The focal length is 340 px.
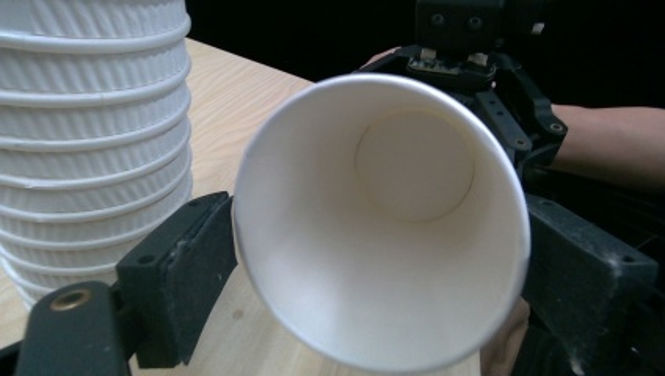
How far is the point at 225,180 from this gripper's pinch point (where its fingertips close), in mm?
208

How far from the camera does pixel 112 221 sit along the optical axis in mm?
125

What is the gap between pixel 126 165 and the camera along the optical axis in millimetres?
117

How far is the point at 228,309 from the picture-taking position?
201 mm

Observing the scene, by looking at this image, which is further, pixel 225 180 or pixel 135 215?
pixel 225 180

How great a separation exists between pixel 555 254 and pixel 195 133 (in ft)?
1.098

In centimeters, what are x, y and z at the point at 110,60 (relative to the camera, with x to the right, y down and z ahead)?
(-6.3, -3.6, 9.6)

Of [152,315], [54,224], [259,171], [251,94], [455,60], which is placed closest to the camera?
[152,315]

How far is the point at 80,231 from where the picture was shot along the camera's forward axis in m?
0.122

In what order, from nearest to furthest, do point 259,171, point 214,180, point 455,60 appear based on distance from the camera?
point 259,171
point 455,60
point 214,180

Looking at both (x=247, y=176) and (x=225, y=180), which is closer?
(x=247, y=176)

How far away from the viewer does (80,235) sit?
12.3 centimetres

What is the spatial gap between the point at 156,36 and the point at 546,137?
16.1 centimetres

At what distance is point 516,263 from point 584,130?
1.023 ft

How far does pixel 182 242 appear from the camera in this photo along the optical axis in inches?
2.71

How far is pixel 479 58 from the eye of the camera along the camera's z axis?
0.606ft

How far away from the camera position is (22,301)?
177 mm

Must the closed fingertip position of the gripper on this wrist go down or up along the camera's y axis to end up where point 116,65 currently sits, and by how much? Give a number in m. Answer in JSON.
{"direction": "up", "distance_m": 0.042}

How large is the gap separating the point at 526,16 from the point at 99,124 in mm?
191

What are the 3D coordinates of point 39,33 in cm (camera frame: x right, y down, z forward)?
(-7.3, -3.9, 8.5)

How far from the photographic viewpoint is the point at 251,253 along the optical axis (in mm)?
89

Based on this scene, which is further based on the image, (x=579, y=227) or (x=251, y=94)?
(x=251, y=94)

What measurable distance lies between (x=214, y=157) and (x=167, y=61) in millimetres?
212

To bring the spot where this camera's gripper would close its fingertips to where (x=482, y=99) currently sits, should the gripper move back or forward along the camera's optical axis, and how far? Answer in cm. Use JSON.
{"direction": "forward", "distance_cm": 6.0}

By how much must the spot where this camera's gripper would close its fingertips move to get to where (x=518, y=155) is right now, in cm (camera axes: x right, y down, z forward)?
(7.0, -2.0, 3.3)

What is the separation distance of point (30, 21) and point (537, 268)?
0.435ft

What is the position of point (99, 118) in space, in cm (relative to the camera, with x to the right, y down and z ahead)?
(-7.0, -2.1, 10.2)
